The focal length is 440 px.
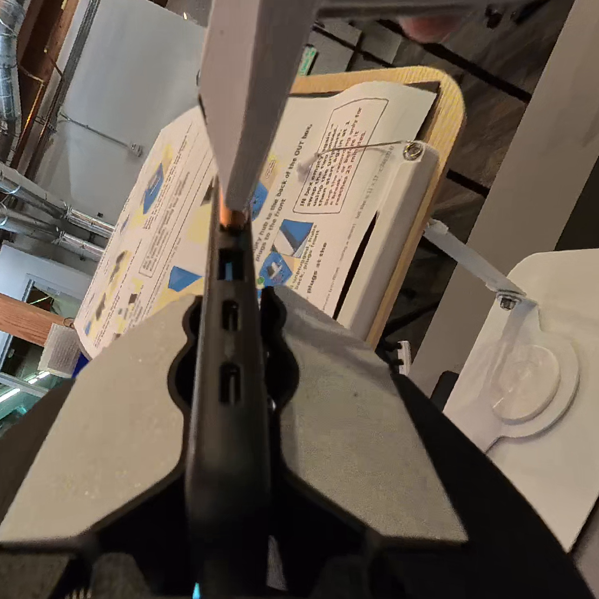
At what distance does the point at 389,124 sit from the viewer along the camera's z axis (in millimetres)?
307

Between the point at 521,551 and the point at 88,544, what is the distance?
61mm

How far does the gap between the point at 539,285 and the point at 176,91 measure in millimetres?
4680

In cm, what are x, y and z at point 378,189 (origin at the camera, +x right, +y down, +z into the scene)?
(4.5, -6.7, 29.3)

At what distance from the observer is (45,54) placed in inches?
137.08

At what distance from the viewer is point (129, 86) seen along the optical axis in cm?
425.6

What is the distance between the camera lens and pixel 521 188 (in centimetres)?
49.8

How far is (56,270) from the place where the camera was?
3.57 meters

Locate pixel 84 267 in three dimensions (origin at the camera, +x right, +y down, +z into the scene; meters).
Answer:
(-2.215, -0.309, 4.161)

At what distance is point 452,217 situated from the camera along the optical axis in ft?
7.48

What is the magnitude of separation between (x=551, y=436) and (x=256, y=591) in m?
0.32

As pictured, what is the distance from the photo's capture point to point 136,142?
14.043 ft

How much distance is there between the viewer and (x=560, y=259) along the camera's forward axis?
39.6 centimetres

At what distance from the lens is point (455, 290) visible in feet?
1.73

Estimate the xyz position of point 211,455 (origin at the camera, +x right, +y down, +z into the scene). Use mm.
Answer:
(-14, 23, 62)
